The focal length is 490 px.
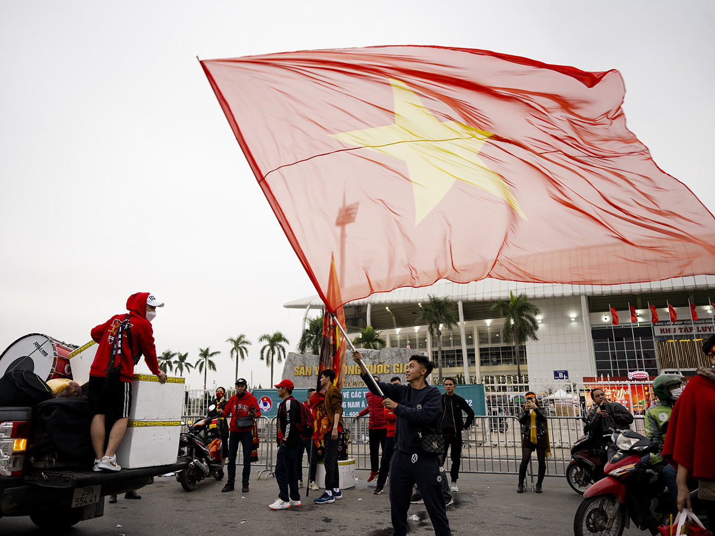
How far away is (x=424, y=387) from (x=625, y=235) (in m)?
2.79

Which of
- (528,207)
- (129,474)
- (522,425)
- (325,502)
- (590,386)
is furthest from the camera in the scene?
(590,386)

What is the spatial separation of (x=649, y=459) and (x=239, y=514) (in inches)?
201

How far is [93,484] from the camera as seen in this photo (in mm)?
4200

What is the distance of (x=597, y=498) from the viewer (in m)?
4.82

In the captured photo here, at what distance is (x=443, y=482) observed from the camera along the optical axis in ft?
26.2

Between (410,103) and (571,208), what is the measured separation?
6.89ft

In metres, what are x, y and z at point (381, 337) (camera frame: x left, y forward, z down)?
(-3.21, 65.07, 9.29)

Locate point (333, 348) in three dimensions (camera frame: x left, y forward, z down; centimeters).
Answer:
(30, 624, 103)

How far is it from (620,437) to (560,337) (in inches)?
2034

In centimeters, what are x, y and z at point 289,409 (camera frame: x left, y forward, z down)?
(108, 773, 223)

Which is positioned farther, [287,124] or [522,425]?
[522,425]

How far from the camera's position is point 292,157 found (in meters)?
4.92

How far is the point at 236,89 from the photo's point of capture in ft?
16.3

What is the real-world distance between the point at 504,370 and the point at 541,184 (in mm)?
59780

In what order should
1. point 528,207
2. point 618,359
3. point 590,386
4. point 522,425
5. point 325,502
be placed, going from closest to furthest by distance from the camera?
point 528,207, point 325,502, point 522,425, point 590,386, point 618,359

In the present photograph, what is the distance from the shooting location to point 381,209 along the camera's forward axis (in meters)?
5.07

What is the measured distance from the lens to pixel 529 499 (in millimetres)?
8037

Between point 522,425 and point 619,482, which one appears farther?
point 522,425

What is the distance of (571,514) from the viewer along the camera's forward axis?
270 inches

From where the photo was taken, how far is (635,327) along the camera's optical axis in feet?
166

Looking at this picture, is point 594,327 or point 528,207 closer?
point 528,207

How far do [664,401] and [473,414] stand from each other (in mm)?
4035
